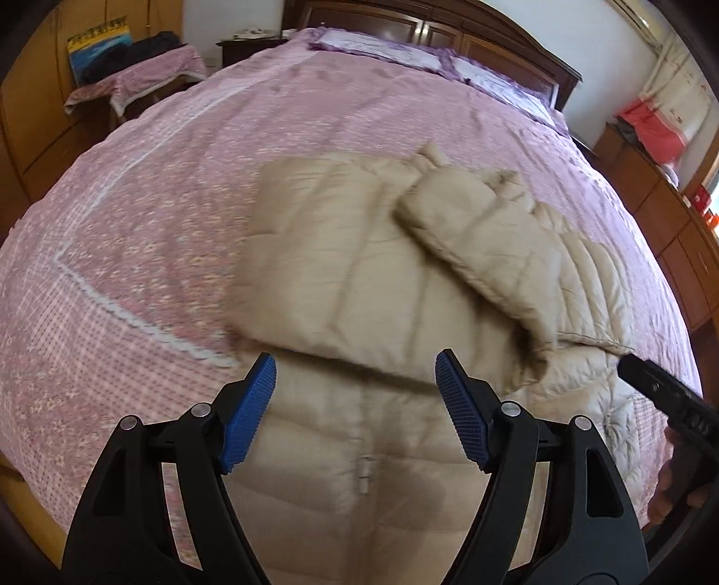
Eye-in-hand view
Euclidean the point at (201, 424)–the pink floral bedspread located at (179, 202) ... 10.2 inches
line length the point at (306, 468) to the point at (370, 168) ... 10.2 inches
farther from camera (the pink floral bedspread located at (179, 202) vs the point at (348, 438)) ... the pink floral bedspread located at (179, 202)
estimated depth of the point at (201, 424) ... 2.5 inches
the point at (370, 168) z-depth ... 10.1 inches
more remote of the point at (476, 72) and the point at (306, 468) ... the point at (476, 72)
distance from the point at (330, 275) to the point at (476, 72) ... 63.7 inches
